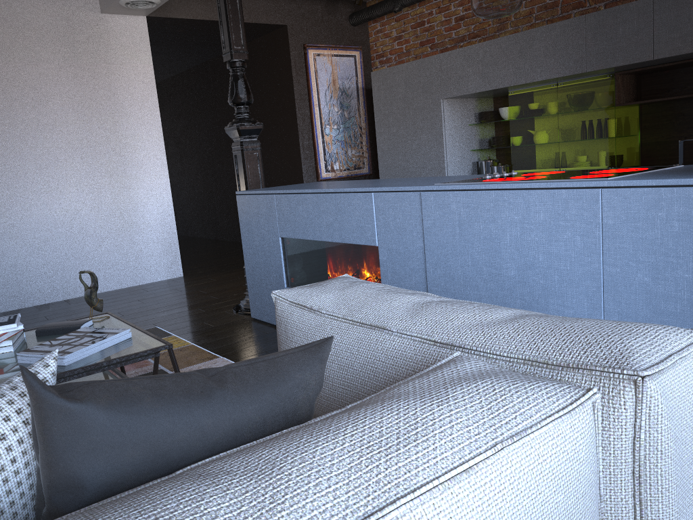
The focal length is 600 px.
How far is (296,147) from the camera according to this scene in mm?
6598

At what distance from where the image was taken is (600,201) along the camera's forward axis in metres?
1.86

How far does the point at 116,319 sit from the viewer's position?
253cm

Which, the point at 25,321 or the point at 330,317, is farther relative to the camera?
the point at 25,321

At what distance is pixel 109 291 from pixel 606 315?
4.60 m

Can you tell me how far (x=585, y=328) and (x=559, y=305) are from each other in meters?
1.09

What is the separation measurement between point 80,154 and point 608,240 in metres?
4.66

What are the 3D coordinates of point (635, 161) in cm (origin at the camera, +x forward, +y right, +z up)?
(469, 225, 80)

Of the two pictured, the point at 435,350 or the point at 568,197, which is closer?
the point at 435,350

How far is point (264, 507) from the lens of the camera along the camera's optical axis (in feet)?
1.96

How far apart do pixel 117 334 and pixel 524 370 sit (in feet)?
5.45

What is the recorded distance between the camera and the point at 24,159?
4953 mm

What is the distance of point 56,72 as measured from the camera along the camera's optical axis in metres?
5.05

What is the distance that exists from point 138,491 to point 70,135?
5.16 m

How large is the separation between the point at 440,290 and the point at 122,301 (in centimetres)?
331

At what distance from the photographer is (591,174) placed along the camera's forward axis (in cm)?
216

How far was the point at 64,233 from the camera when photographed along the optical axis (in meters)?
5.19

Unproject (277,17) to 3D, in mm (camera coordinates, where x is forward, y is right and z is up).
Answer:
(6249, -715, 2567)

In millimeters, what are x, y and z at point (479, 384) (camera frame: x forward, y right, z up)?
(824, 183, -166)

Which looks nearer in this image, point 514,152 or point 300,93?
point 514,152

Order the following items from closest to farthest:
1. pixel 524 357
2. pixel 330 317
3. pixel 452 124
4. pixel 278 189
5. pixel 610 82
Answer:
pixel 524 357
pixel 330 317
pixel 278 189
pixel 610 82
pixel 452 124

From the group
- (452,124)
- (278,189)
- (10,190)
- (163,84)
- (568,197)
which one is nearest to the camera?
(568,197)

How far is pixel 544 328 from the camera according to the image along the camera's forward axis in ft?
3.42
